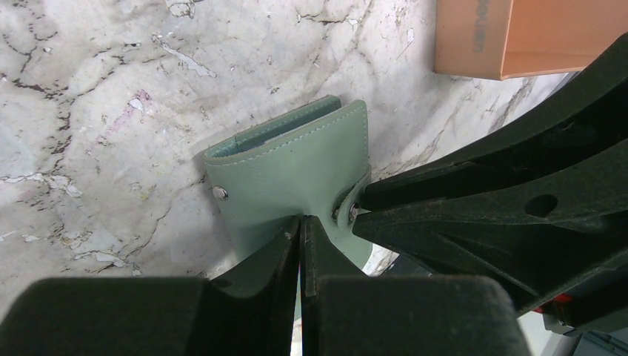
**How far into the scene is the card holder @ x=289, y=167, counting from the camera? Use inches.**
About 5.2 in.

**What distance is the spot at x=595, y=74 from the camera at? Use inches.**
Approximately 4.4 in.

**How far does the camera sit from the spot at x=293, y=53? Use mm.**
137 mm from the camera.

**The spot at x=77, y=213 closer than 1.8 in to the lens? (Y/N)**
N

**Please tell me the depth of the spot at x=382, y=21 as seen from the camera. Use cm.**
Estimated at 16.6 cm.

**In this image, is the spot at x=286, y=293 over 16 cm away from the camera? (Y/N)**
N

